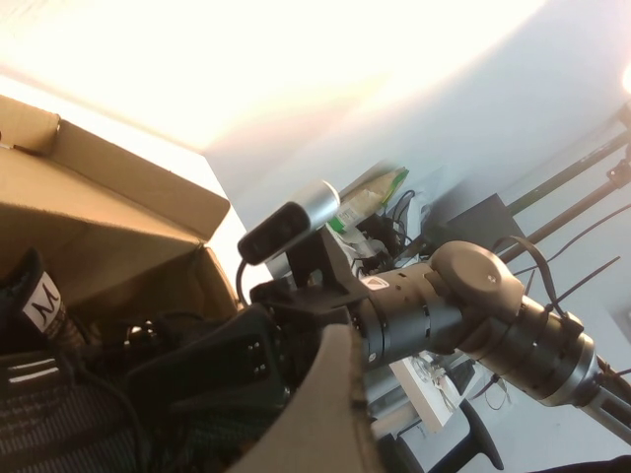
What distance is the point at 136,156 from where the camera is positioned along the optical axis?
1.749ft

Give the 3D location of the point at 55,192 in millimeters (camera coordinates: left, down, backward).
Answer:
(173, -39, -407)

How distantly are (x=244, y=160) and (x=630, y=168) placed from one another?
2.171 feet

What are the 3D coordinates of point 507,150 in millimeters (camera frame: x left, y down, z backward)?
(-648, -332, -2004)

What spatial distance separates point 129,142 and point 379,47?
1.498 feet

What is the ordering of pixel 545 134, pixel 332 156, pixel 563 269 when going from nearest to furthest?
pixel 332 156 → pixel 545 134 → pixel 563 269

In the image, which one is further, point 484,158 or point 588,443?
point 588,443

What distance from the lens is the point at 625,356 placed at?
2.283 meters

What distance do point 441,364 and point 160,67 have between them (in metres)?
1.085

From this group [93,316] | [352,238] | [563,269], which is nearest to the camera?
[93,316]

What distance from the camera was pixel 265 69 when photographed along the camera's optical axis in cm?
88.2

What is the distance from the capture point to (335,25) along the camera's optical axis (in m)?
0.881

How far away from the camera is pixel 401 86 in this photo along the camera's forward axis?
1176mm

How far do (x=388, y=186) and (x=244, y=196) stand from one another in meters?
0.478

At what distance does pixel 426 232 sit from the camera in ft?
6.784

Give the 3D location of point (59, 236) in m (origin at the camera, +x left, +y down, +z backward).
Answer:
(0.152, -0.008, -0.363)

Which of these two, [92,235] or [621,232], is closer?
[92,235]

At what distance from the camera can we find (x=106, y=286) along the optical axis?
45.0cm

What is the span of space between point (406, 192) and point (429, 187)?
10.2 cm

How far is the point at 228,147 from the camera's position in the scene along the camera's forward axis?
102.1cm

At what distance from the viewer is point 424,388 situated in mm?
1353

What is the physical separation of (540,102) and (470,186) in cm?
47.3

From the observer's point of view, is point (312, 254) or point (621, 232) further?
point (621, 232)
